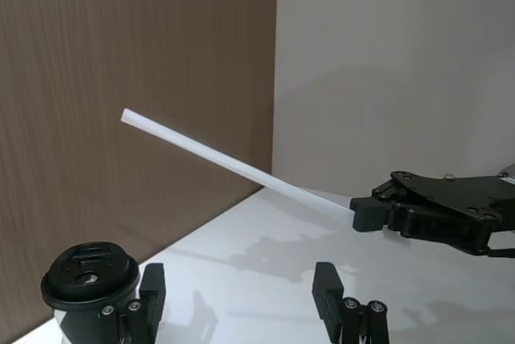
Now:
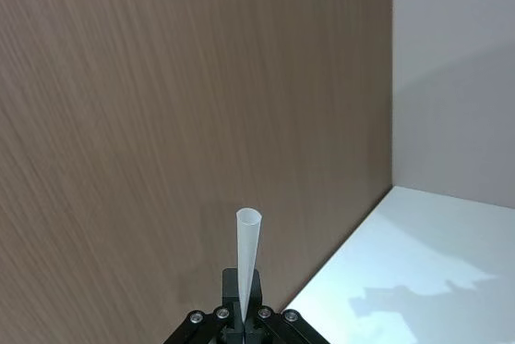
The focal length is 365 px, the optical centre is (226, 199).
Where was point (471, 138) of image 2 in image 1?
[324, 130]
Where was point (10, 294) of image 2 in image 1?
out of view
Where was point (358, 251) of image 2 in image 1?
[235, 217]
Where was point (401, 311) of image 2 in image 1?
[262, 251]
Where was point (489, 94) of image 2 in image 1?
[334, 93]
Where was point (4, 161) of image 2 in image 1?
out of view
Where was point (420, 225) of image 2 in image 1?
[287, 204]
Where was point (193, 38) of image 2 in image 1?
out of view
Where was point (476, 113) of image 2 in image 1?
[327, 109]
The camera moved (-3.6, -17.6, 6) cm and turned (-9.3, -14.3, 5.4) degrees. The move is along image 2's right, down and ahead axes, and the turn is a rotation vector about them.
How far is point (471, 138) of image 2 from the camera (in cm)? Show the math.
Match in image 1: (324, 130)
Lens distortion: small
Without the rotation = (324, 130) rotated by (9.3, 14.3, -5.4) degrees = (428, 39)
Parallax in y = 39 - 138 = -99 px
Pixels from centre = 39 - 199 = -160 px
Depth = (focal length * move down - pixels from centre * move ahead) / parallax = (365 * (-17.6) - (-160) * 6) / (-99) = (-6424 - (-960)) / (-99) = -5464 / (-99) = 55.2 cm
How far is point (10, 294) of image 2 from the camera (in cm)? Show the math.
Match in image 1: out of view, so can't triangulate
Depth by eye: about 26.1 cm
